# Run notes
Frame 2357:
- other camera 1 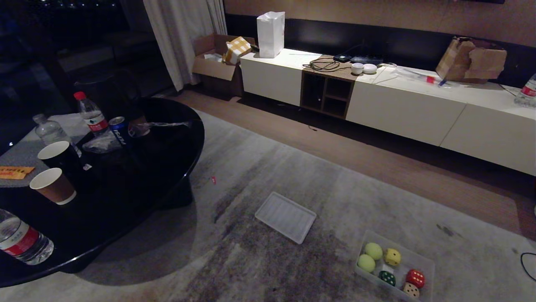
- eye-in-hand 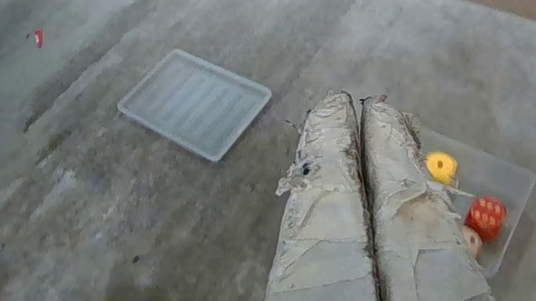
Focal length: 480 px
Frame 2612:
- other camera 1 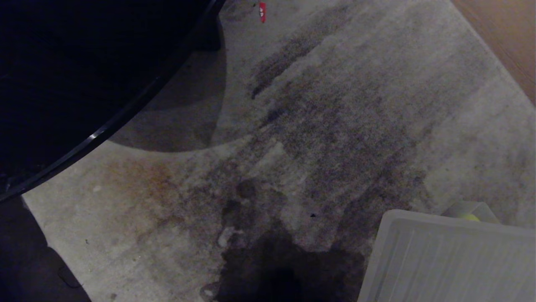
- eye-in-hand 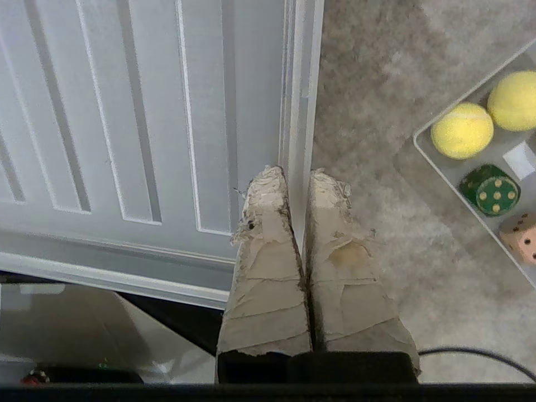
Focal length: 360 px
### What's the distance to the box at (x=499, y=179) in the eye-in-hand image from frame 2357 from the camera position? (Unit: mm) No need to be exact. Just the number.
711

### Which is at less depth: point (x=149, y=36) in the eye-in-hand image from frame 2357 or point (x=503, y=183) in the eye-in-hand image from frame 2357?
point (x=503, y=183) in the eye-in-hand image from frame 2357

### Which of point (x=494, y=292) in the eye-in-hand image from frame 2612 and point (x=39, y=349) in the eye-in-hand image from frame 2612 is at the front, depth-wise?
point (x=39, y=349) in the eye-in-hand image from frame 2612

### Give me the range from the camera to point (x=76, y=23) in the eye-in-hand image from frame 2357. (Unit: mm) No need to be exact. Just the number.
1181

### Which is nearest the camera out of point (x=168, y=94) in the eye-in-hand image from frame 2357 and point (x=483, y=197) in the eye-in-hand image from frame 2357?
point (x=483, y=197) in the eye-in-hand image from frame 2357

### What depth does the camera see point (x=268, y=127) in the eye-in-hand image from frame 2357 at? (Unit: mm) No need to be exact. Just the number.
895

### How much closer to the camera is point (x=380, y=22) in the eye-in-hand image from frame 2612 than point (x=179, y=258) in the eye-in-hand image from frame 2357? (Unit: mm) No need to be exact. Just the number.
340

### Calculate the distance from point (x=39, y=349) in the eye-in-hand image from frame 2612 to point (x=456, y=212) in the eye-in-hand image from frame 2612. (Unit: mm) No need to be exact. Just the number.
526

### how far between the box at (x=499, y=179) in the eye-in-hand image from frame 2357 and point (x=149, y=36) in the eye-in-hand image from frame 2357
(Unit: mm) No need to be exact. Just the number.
799

